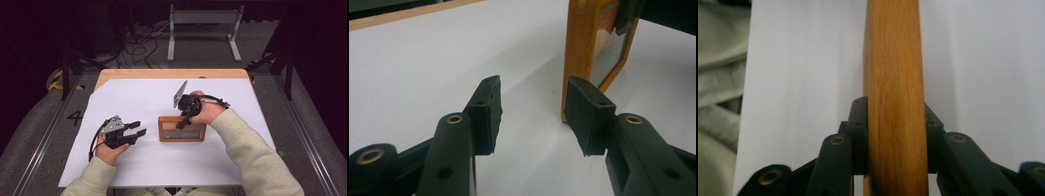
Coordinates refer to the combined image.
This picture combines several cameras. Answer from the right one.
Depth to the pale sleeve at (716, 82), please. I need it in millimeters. 237 mm.
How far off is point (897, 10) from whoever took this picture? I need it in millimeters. 74 mm.
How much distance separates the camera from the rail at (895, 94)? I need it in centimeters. 6.9 cm.
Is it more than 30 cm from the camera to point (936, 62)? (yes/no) No.
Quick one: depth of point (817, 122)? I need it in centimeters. 20.4 cm.
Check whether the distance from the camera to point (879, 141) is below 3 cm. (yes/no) No.
